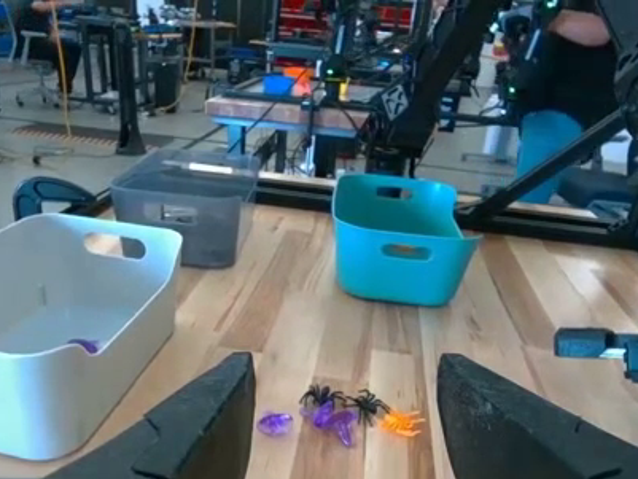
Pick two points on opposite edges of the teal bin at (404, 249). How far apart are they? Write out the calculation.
Actual size ≈ 12.7 cm
Opposite edges: (336, 232), (474, 249)
Size in the image = √((474 - 336)² + (249 - 232)²) = 139 px
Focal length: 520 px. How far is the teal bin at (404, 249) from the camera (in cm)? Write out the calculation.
Distance from the camera = focal length · actual size / size in the image = 520 · 12.7 / 139 = 47.5 cm
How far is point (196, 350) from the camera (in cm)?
41.7
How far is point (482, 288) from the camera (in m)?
0.567
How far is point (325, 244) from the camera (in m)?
0.646
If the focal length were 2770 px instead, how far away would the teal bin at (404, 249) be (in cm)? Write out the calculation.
Distance from the camera = focal length · actual size / size in the image = 2770 · 12.7 / 139 = 253.1 cm
